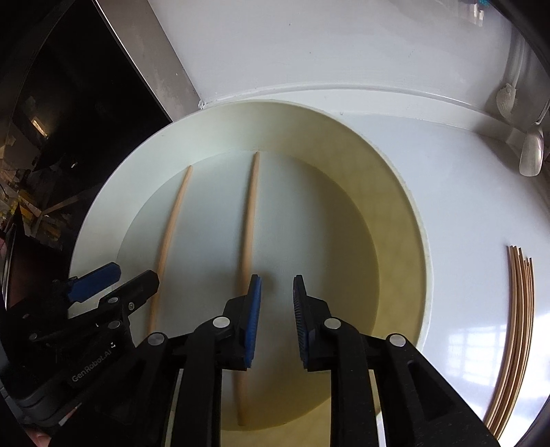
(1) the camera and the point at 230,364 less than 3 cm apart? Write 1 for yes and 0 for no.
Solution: 0
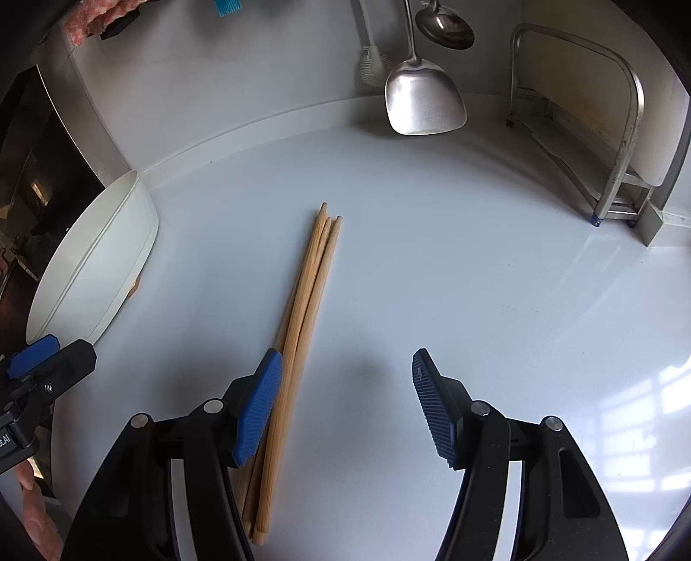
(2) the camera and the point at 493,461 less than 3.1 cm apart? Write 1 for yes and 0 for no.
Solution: 0
